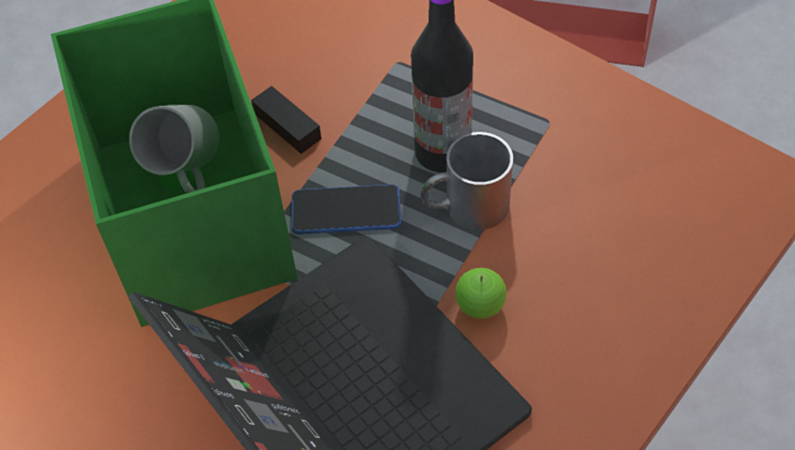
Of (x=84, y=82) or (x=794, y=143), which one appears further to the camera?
(x=794, y=143)

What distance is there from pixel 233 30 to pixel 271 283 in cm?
45.4

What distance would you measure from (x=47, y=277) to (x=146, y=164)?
0.22 meters

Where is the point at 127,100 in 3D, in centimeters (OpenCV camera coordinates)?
(-35.5, -16.4, 152.5)

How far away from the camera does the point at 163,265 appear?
1.33 metres

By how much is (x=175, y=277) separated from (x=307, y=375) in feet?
0.63

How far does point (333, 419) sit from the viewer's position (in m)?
1.32

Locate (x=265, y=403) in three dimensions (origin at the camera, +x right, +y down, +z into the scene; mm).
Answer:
(-143, 194, 1257)

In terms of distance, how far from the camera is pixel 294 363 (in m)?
1.37

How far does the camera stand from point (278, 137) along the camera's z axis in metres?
1.58

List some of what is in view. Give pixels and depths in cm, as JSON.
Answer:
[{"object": "mug", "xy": [475, 166], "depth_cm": 149.9}, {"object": "block", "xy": [286, 119], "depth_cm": 156.2}]

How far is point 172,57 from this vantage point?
149.2 cm

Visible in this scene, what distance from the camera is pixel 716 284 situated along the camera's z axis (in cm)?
142.2

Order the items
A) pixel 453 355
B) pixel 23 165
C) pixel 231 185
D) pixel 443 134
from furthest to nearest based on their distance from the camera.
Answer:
pixel 23 165 → pixel 443 134 → pixel 453 355 → pixel 231 185

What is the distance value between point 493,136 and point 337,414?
0.40m

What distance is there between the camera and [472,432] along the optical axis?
1307 millimetres

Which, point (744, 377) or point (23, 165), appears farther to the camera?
point (744, 377)

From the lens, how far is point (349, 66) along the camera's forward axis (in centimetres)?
165.3
